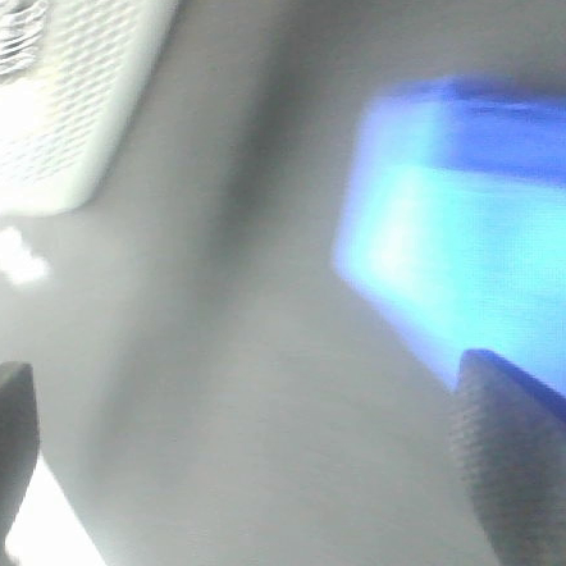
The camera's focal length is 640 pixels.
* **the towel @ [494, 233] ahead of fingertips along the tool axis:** 5.4 inches.
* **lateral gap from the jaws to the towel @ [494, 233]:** Right 4.1 inches.
